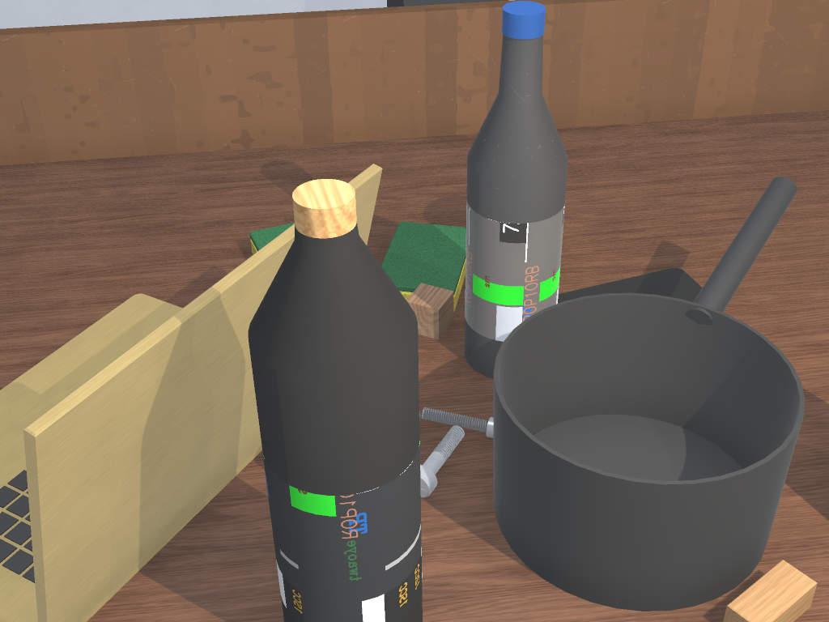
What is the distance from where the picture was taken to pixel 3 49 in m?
1.155

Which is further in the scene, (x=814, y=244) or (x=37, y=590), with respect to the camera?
(x=814, y=244)

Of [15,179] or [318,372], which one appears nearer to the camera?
[318,372]

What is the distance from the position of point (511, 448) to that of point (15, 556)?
0.340 meters

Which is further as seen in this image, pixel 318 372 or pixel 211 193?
pixel 211 193

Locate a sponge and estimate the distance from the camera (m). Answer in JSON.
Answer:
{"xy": [427, 257], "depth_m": 1.005}

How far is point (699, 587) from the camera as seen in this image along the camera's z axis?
68.9 cm

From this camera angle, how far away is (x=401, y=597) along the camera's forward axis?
0.635m

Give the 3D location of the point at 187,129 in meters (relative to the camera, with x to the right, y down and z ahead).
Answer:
(-0.258, -0.207, 1.231)

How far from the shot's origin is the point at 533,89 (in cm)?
77.4

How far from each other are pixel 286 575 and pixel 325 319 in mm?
187

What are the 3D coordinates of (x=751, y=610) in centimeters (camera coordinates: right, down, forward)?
(20.8, 18.4, 66.7)

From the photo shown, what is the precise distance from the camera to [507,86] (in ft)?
2.540

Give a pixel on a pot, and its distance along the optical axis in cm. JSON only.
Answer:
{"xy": [646, 423], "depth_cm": 84.2}

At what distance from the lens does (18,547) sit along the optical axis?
735mm

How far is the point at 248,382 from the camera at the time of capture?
29.15 inches

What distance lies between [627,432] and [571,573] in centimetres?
16.7

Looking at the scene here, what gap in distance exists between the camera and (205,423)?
2.329 feet

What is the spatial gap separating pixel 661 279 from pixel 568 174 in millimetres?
233
